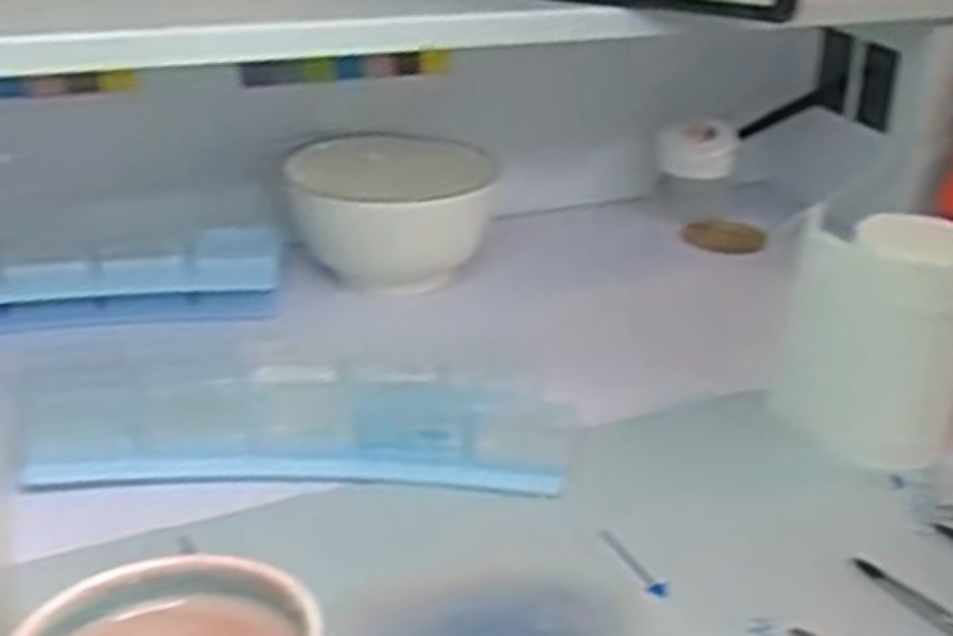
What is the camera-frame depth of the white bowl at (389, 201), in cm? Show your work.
Edge pixels: (283, 191), (495, 191)
Physical size across the view ~ 12.2 cm
Size in pixels = 495 - 283 = 212 px
Focal length ~ 1230 px
Depth = focal length * physical size / size in pixels = 1230 * 12.2 / 212 = 70.8 cm
